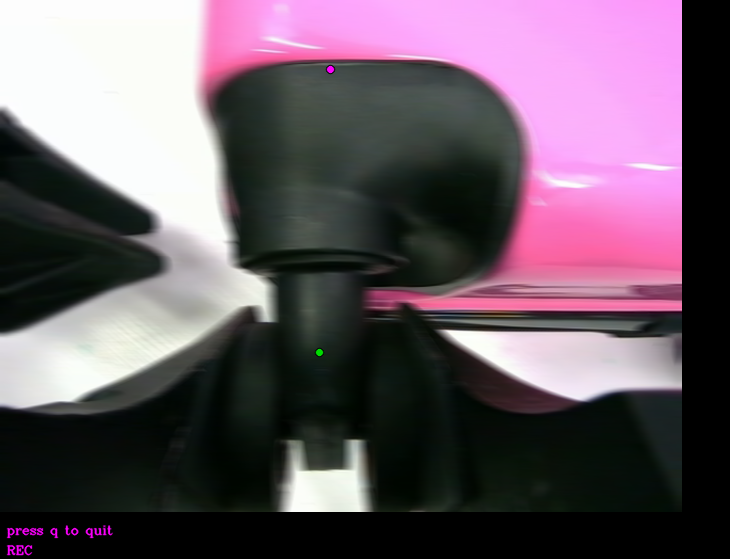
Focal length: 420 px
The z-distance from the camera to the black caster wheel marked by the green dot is 4 in.
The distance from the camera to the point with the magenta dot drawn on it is 4 in.
